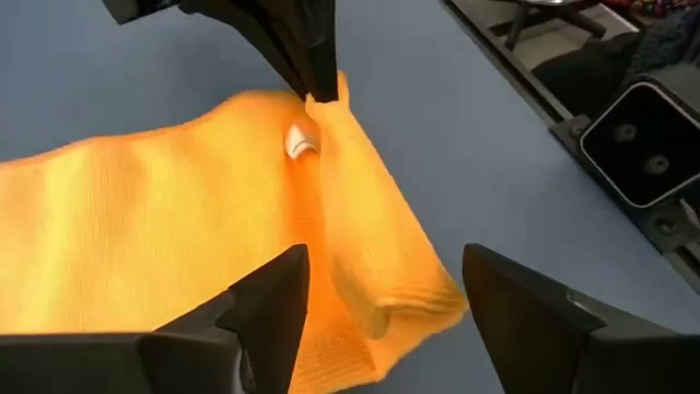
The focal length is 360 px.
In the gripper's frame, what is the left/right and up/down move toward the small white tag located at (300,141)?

1.5 inches to the left / 0.8 inches up

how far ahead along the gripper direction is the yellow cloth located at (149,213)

2.6 inches

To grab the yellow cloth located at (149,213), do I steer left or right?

left

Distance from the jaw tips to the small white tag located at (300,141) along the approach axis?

3.5 inches

